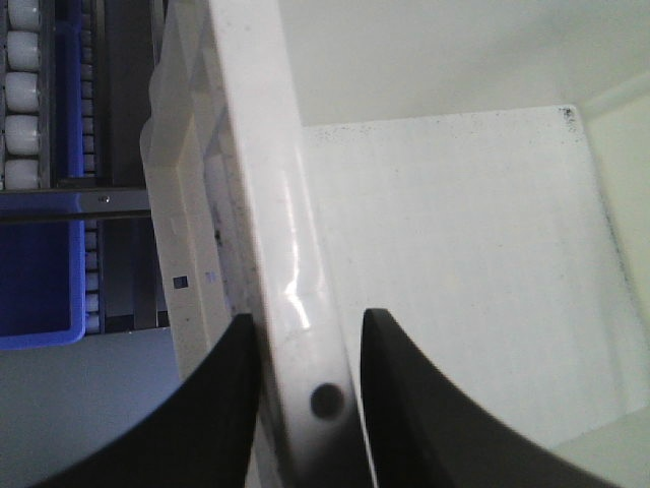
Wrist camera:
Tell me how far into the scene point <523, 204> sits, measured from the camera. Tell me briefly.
Looks like 39.9 centimeters.
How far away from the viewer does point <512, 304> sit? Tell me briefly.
About 37.5 centimeters from the camera.
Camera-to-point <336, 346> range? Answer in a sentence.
That's 10.1 centimeters.
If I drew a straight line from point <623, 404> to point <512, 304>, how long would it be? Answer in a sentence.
The distance is about 12.2 centimeters.
